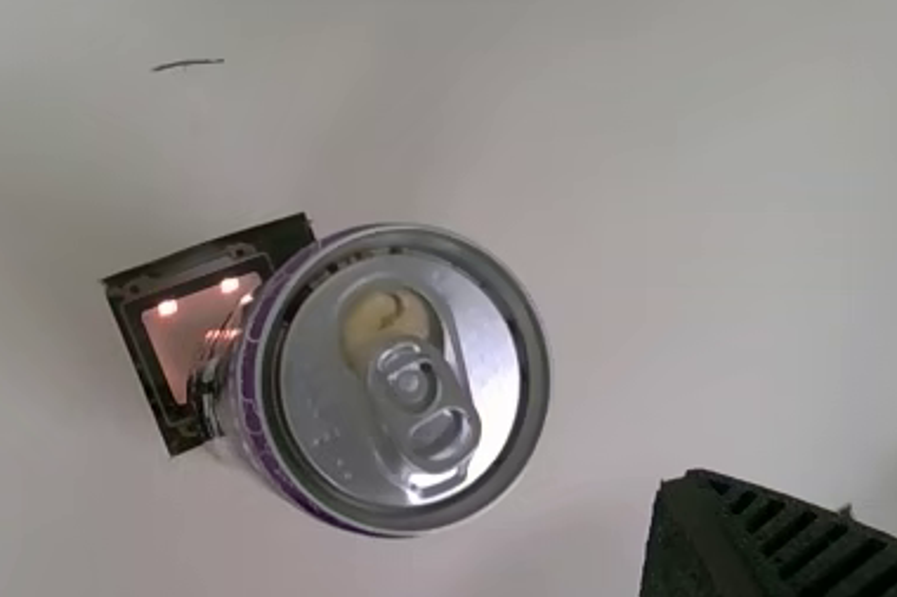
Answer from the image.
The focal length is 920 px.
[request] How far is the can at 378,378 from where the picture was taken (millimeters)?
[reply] Around 159 millimeters.
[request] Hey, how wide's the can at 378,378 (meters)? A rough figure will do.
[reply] 0.06 meters or so.
